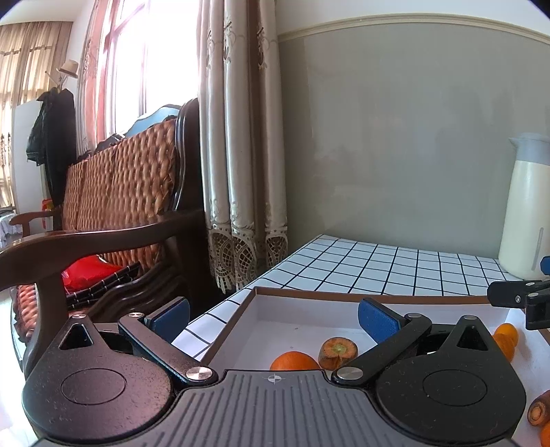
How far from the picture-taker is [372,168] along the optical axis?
539mm

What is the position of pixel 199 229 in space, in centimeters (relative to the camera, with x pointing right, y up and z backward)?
(-19.9, 2.0, -67.2)

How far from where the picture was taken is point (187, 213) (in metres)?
0.644

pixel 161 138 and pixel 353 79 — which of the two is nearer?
pixel 353 79

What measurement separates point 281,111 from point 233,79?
0.140 m

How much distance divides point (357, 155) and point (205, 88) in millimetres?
411

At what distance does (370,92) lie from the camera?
1.613 ft

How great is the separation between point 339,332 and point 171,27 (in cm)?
142.6

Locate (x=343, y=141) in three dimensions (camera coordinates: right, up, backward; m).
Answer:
(0.162, 0.224, -0.559)

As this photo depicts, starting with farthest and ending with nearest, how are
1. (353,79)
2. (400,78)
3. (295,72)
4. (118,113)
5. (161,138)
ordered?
(118,113) → (161,138) → (295,72) → (353,79) → (400,78)

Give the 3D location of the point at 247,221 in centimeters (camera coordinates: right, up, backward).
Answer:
(-6.1, 3.7, -58.8)

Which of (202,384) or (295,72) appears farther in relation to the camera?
(295,72)

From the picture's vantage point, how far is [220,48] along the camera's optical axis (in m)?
0.497

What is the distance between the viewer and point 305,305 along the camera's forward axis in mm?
275

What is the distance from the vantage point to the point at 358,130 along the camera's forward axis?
53.5 centimetres

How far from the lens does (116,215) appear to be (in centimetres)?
83.7

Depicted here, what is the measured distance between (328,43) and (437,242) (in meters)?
0.549

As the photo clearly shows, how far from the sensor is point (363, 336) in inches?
10.02

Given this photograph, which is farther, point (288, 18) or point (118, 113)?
point (118, 113)

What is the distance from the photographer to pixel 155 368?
6.0 cm

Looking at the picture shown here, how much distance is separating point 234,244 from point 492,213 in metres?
0.604

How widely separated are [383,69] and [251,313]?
57.4cm

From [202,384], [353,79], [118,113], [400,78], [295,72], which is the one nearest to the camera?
[202,384]
